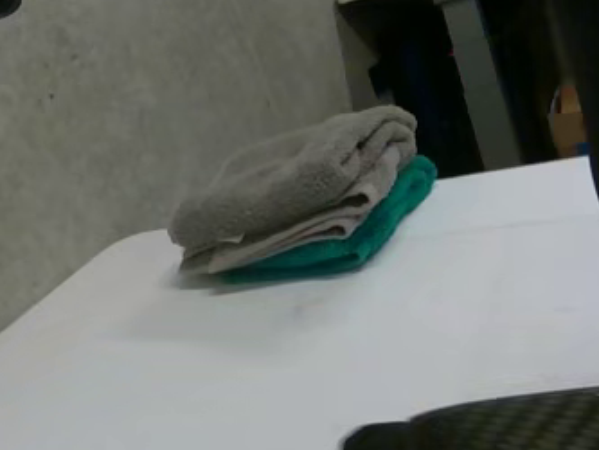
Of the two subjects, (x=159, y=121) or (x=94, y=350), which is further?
(x=159, y=121)

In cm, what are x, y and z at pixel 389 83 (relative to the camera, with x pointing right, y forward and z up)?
(24.7, 194.7, 39.2)

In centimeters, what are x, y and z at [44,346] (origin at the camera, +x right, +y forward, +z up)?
(-25.4, 69.9, -12.0)

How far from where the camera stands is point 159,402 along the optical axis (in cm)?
52.2

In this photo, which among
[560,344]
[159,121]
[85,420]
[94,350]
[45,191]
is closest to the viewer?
[560,344]

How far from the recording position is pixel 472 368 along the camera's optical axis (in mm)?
438

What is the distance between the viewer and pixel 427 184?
2.266 feet

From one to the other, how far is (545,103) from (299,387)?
1752 mm

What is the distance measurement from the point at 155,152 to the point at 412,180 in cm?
50.4

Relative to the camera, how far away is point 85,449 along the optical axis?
19.60 inches

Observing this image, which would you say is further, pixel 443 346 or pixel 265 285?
pixel 265 285

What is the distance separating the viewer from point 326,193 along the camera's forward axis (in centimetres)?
57.1

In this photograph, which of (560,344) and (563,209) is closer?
(560,344)

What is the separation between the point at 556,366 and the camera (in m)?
0.415

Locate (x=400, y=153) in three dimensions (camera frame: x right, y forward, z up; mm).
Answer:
(88, 627, 63)

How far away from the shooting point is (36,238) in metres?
0.840

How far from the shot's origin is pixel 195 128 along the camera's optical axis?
45.06 inches

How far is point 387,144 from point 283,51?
885 millimetres

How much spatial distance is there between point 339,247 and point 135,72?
22.70 inches

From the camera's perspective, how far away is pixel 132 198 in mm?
995

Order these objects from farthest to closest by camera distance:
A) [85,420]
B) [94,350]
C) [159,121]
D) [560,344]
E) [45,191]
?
[159,121] > [45,191] > [94,350] > [85,420] > [560,344]

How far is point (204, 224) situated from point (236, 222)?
37mm

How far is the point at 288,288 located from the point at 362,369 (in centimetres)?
16.0
